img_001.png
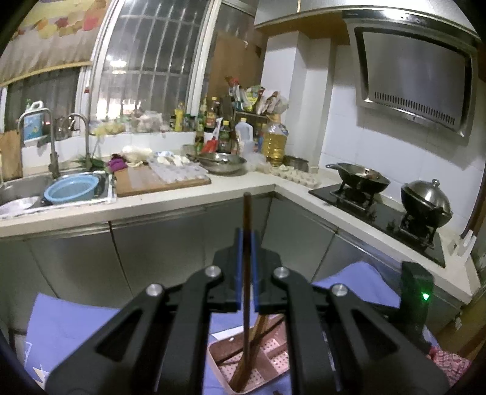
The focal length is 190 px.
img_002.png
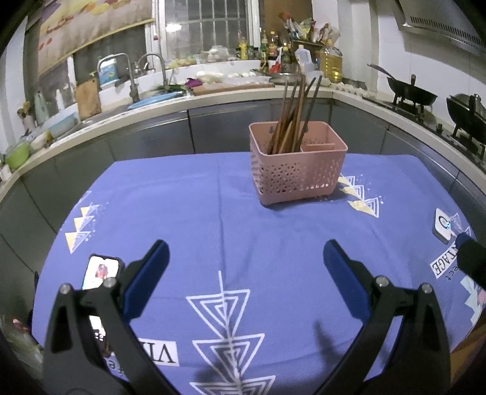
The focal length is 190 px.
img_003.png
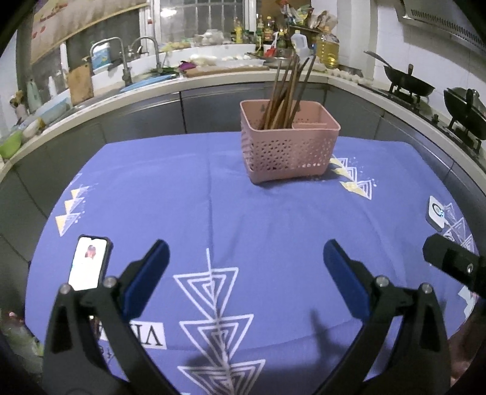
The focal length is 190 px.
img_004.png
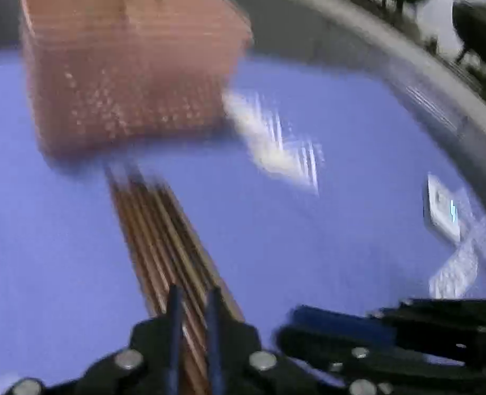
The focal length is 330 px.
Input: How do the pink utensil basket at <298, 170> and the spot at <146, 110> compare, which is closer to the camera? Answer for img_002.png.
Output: the pink utensil basket at <298, 170>
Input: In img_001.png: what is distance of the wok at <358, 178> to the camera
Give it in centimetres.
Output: 73.7 centimetres
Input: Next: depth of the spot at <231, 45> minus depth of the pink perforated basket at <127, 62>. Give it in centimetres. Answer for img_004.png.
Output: 3.9 centimetres
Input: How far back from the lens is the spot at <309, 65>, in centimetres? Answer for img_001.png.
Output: 108.0 centimetres
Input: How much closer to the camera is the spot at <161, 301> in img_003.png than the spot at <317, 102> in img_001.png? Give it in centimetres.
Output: 93.3 centimetres
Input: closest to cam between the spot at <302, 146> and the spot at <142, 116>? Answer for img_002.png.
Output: the spot at <302, 146>
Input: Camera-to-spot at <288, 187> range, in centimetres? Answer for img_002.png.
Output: 31.8 centimetres
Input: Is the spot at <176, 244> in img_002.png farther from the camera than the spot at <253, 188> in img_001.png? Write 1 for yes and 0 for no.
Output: 0
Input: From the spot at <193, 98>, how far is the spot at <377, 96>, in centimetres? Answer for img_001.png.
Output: 113.9 centimetres
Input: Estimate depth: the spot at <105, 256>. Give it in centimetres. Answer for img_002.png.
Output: 23.4 centimetres
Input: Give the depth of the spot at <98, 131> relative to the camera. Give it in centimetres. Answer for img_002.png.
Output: 58.9 centimetres
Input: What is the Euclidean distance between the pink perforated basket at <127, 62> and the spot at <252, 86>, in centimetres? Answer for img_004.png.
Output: 23.3 centimetres
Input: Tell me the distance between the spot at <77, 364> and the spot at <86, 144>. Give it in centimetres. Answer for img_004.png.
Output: 15.3 centimetres
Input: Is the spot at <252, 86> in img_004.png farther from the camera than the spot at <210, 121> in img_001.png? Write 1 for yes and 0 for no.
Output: 0
